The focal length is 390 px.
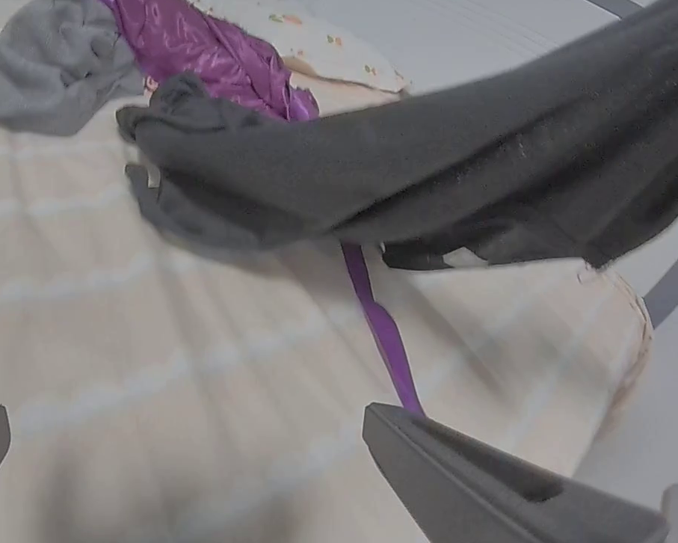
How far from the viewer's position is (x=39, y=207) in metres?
0.216

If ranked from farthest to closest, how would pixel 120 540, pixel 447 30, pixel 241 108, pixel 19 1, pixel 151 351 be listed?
pixel 447 30
pixel 19 1
pixel 241 108
pixel 151 351
pixel 120 540

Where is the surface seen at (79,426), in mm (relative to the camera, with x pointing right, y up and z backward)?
(-116, -80, -151)

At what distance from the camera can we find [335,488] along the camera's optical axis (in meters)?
0.205

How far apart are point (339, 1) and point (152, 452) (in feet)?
4.246

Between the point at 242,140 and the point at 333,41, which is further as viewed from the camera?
the point at 333,41

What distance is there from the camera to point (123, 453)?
15.7 centimetres

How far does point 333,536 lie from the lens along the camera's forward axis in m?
0.186

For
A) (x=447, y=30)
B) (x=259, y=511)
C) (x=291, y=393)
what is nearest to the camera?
(x=259, y=511)

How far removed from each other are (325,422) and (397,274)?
186 mm

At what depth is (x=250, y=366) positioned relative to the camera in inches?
9.07

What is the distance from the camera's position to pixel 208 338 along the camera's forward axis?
0.746 ft

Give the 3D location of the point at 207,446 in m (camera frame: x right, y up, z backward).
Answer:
(-0.061, -0.091, -0.183)

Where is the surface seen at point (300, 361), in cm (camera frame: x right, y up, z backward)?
(-2.3, -5.8, -25.3)

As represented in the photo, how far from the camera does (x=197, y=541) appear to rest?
150 millimetres

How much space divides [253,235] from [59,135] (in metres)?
0.213

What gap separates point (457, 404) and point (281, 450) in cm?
15.3

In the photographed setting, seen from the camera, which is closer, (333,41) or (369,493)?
(369,493)

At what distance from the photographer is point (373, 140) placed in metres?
0.215

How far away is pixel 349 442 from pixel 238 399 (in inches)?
2.82

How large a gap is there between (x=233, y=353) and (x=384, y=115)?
163 millimetres

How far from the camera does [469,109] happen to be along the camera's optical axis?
0.193 m

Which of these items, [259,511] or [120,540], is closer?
[120,540]
